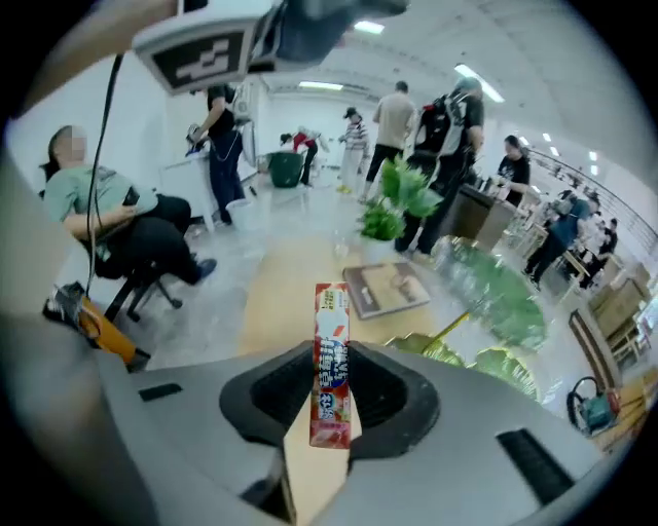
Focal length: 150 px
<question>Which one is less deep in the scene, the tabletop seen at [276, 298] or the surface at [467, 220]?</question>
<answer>The tabletop seen at [276, 298] sits closer.</answer>
